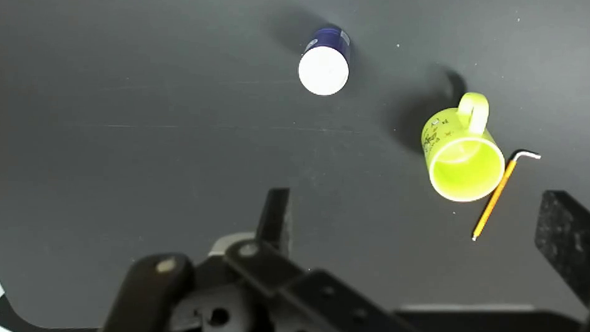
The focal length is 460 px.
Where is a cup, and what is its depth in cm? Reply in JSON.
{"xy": [467, 172], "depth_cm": 58.9}
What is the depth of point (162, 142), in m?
0.66
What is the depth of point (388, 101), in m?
0.61
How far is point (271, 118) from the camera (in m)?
0.63
